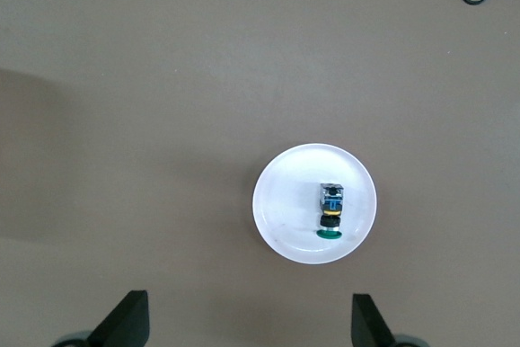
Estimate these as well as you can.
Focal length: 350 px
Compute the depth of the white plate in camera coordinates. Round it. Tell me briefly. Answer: 53 centimetres.
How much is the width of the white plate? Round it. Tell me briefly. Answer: roughly 19 centimetres
